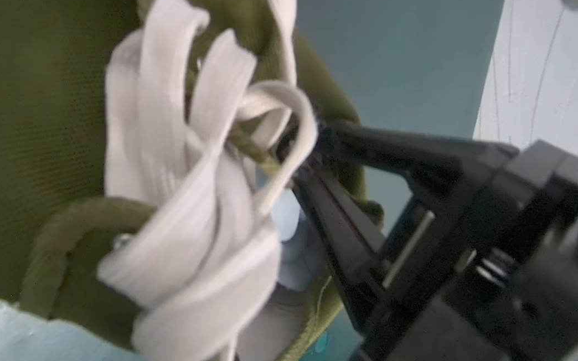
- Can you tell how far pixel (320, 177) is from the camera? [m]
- 0.160 m
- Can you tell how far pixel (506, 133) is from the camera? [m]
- 0.523 m
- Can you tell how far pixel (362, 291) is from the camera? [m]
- 0.142 m
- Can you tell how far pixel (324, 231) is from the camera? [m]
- 0.156 m
